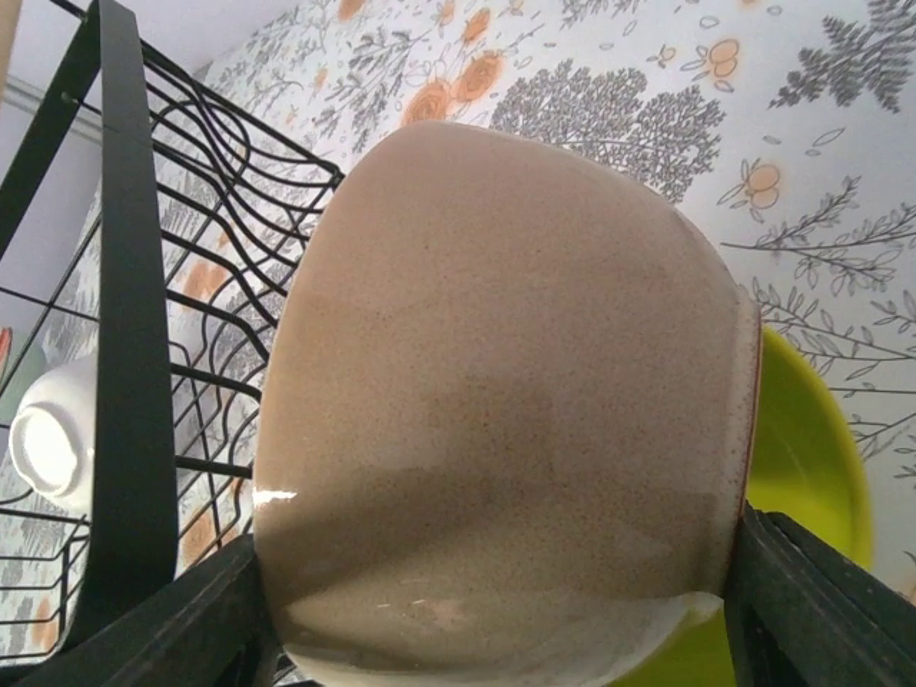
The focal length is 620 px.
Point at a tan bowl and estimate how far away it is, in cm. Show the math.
Pixel: (510, 397)
Endpoints: (266, 390), (748, 448)
Apparent size = sqrt((748 - 266)^2 + (448 - 390)^2) = 485 px
Real size: about 6.7 cm
Distance from the camera = focal length * real size / apparent size = 620 * 6.7 / 485 = 8.6 cm
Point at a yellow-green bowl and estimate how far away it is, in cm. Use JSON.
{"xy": [809, 473], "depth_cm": 16.5}
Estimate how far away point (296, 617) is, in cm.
8.4
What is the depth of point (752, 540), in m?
0.085
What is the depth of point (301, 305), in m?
0.081
